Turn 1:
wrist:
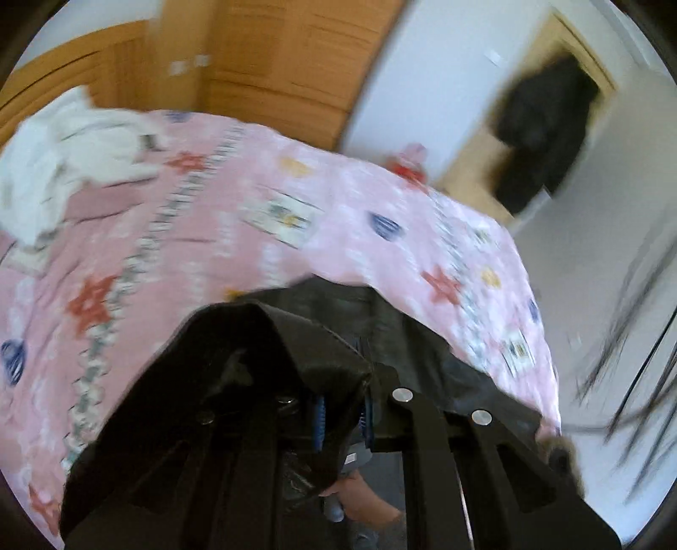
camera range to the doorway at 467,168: 1.74m
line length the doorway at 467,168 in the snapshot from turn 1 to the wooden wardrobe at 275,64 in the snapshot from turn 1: 1.58m
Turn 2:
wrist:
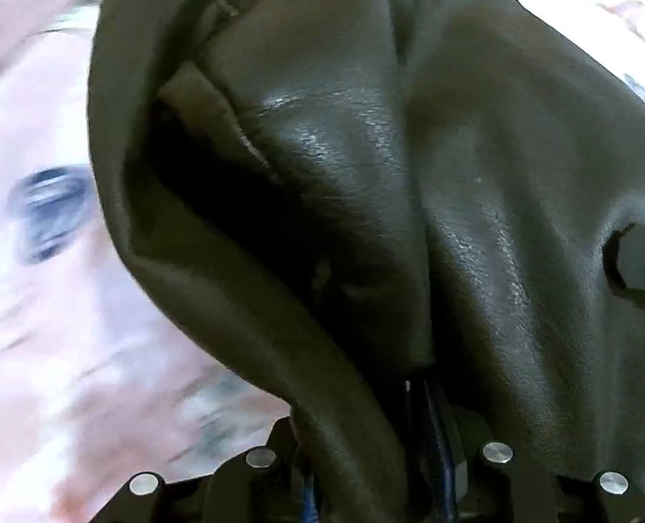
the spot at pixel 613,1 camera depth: 1.12m
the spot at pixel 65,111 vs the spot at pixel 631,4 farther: The spot at pixel 631,4
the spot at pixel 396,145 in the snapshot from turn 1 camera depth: 1.68m
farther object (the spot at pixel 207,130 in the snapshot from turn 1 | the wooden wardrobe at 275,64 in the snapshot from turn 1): The wooden wardrobe at 275,64 in the snapshot from turn 1
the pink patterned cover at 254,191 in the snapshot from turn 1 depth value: 0.72m
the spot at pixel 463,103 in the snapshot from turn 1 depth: 1.33m
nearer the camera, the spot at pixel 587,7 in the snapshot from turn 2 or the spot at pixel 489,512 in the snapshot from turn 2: The spot at pixel 489,512 in the snapshot from turn 2
